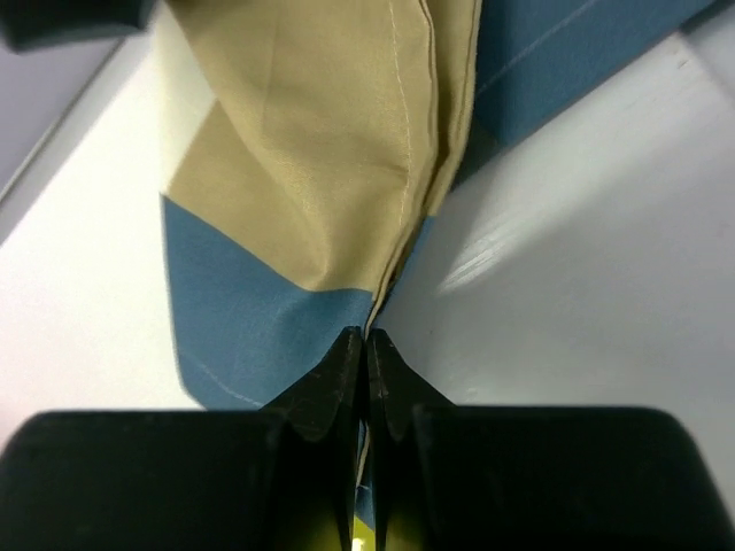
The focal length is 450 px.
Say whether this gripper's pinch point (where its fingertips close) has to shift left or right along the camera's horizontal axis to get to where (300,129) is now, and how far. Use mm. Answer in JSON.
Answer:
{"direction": "left", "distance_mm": 23}

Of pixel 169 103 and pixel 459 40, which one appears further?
pixel 169 103

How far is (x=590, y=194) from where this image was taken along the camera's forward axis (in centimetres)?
15.7

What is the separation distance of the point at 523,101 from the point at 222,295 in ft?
0.435

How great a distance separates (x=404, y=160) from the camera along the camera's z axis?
0.149m

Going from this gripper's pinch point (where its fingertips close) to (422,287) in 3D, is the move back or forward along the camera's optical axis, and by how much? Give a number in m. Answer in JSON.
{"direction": "forward", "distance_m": 0.034}

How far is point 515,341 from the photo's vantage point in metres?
0.170

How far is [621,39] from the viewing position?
0.146m

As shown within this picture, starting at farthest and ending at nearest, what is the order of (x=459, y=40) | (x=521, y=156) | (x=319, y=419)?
1. (x=521, y=156)
2. (x=459, y=40)
3. (x=319, y=419)

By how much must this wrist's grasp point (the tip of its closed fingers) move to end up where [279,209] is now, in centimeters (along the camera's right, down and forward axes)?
(-3.2, -4.5, 2.4)

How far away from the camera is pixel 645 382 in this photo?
0.153 metres

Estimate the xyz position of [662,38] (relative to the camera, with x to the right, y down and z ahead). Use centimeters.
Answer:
(9.7, -7.6, 14.4)

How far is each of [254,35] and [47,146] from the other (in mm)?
186

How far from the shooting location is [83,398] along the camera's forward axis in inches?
10.71

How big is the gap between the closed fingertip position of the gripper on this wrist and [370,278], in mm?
20

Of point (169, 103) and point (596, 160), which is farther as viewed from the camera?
point (169, 103)

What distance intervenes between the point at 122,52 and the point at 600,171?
24.7 centimetres

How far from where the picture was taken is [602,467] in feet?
0.100

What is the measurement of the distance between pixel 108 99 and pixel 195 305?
0.484 ft

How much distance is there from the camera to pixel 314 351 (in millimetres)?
164

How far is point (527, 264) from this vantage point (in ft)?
0.546

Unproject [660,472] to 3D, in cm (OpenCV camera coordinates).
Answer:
(2.0, 1.3, 3.0)

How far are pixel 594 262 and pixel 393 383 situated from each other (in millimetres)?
102

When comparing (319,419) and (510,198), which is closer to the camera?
(319,419)

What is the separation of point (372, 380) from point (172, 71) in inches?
8.14

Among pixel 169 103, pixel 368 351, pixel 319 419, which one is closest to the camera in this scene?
pixel 319 419

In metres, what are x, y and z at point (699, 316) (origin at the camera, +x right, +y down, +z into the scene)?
(0.110, 0.014, 0.146)
